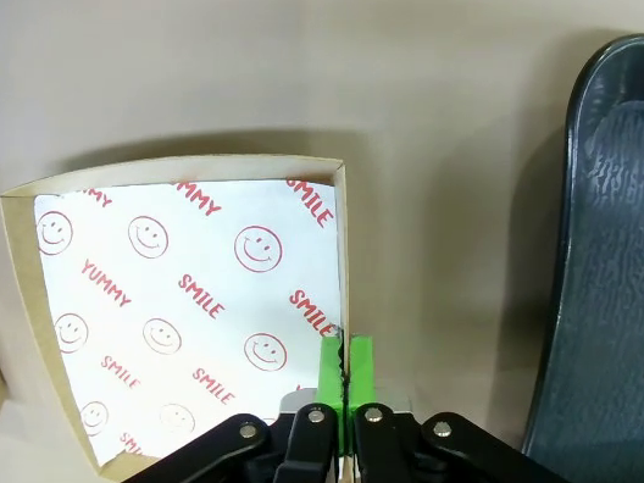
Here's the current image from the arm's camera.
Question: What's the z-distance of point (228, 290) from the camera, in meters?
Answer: 0.155 meters

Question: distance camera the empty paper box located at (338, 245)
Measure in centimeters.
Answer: 14.5 centimeters

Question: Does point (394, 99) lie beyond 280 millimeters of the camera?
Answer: no

